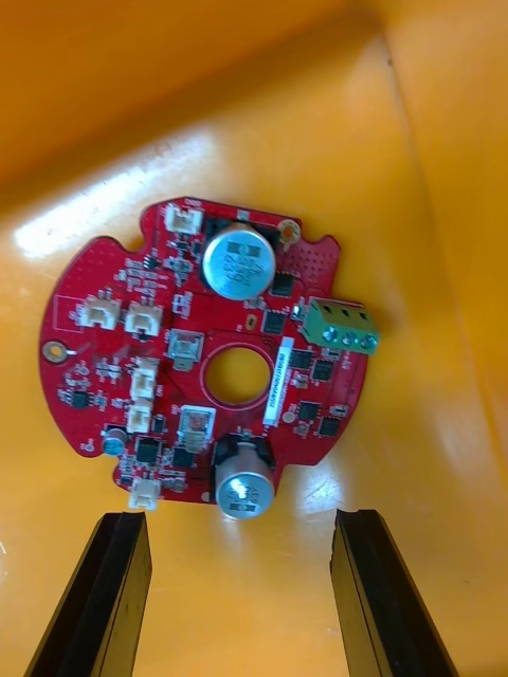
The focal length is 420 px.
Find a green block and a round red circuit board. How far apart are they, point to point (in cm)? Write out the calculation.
Green block: pixel (340, 325), depth ≈ 10.1 cm
Round red circuit board: pixel (170, 348), depth ≈ 11.2 cm
Gap in the image plane ≈ 4.3 cm
Depth gap = 11.2 - 10.1 = 1.1 cm
Straight-line distance = √(gap in the image plane² + depth gap²) = √(4.3² + 1.1²) = 4.4 cm
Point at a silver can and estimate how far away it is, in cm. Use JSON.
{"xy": [247, 489], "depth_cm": 11.2}
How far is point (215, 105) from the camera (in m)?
0.101
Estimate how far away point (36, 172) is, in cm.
10.3
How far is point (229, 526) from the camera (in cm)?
14.3
